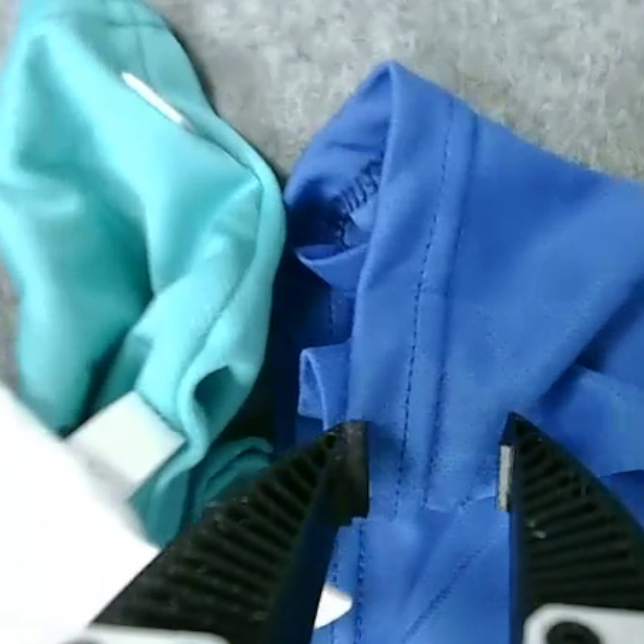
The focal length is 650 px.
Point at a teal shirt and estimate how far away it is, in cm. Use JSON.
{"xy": [124, 240], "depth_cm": 14.4}
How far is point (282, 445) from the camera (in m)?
0.160
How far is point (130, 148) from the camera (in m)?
0.135
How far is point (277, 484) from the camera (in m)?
0.108
